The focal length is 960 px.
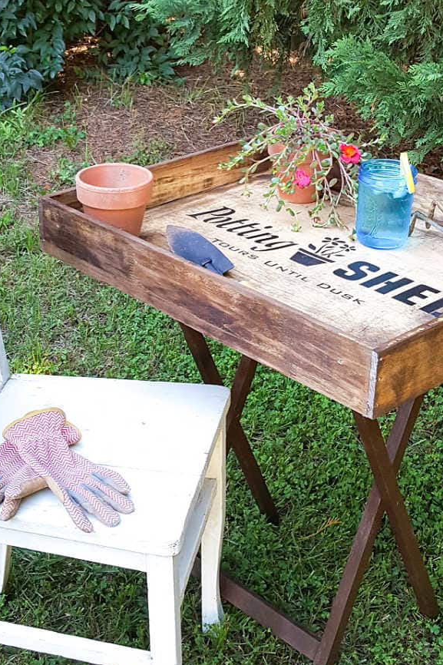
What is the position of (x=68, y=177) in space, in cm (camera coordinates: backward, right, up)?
(-427, -69, 70)

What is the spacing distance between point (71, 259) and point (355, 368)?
2.37 feet

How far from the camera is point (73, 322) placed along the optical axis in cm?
358

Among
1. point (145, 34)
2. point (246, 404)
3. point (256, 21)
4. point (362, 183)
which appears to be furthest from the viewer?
point (145, 34)

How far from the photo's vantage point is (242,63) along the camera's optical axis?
15.1 ft

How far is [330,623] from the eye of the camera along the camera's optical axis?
6.94ft

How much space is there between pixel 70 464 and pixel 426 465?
4.68 ft

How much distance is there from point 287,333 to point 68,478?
20.1 inches

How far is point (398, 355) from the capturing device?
1.51 metres

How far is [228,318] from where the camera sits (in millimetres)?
1696

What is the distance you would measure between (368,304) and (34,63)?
12.0 ft

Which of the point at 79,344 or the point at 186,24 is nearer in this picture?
the point at 79,344

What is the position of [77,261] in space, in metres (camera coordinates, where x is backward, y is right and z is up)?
(-1.96, -0.30, 0.15)

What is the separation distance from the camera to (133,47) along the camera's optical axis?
5167mm

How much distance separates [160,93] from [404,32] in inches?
65.8

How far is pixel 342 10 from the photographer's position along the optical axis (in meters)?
3.94

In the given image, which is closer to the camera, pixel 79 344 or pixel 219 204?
pixel 219 204

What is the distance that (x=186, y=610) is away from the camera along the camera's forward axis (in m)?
2.40

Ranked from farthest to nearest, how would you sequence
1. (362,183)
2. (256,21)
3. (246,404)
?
(256,21) > (246,404) > (362,183)

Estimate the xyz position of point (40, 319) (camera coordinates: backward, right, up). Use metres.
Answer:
(-3.53, -0.67, 0.05)

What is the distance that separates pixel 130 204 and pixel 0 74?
3.19 metres

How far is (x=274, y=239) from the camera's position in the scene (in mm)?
1967
